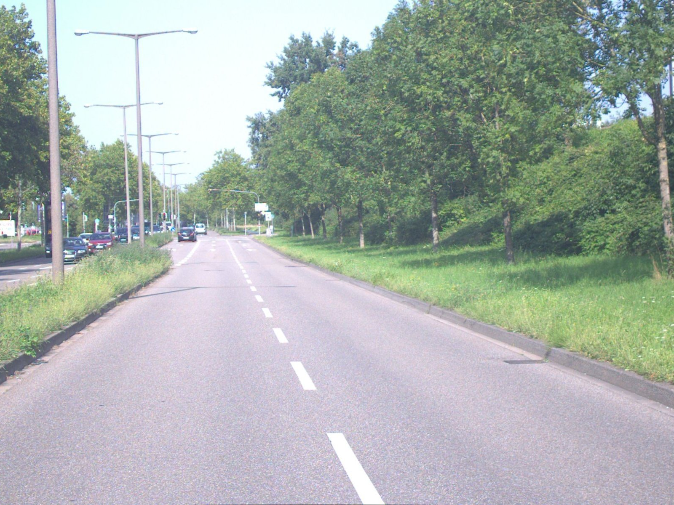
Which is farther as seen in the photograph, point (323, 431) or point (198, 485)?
point (323, 431)

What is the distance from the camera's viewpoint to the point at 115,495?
8.50 meters

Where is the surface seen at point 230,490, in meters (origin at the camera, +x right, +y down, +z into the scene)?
(-0.65, 1.43, 8.73)

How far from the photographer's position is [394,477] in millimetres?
9181

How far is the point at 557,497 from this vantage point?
841cm

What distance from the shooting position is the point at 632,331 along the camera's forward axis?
15559 millimetres

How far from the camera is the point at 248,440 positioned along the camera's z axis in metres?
10.7

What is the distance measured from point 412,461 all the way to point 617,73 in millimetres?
16705

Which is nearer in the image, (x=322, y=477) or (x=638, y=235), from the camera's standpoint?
(x=322, y=477)

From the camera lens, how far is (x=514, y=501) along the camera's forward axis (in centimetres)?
849

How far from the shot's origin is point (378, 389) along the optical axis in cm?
1425

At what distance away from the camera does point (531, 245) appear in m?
48.9

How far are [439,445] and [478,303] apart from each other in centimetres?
1447

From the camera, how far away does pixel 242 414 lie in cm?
1227

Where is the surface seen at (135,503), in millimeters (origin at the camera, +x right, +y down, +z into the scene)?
(-1167, 1443, 8346)

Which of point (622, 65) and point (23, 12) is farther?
point (23, 12)

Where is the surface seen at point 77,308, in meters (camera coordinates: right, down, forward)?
(-3.98, 0.85, 22.06)

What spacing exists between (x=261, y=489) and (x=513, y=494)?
1513 mm

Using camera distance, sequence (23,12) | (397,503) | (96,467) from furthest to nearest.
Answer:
(23,12), (96,467), (397,503)

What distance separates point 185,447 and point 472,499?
9.01ft

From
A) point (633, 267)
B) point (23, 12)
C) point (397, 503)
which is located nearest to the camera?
point (397, 503)

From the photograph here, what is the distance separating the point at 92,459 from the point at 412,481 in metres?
2.36

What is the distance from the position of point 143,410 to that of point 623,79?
14.6m
